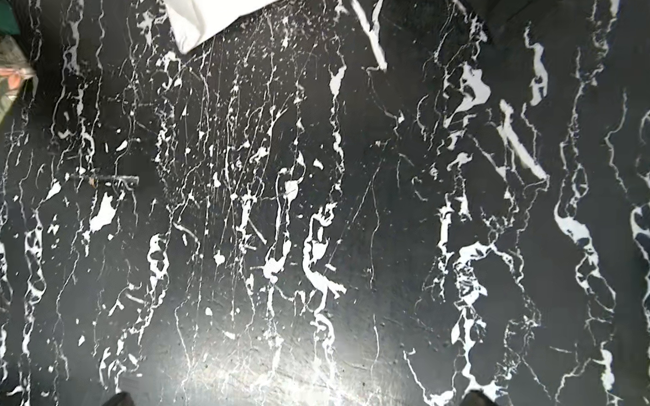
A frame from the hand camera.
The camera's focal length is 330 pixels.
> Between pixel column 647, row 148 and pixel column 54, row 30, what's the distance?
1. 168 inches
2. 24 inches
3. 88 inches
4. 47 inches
2
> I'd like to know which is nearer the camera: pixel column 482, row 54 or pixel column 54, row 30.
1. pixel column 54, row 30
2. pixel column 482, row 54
2
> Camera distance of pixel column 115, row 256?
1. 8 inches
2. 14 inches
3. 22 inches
2
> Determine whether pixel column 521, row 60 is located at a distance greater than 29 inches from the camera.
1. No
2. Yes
1
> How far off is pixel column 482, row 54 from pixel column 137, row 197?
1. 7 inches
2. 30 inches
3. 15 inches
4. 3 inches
3
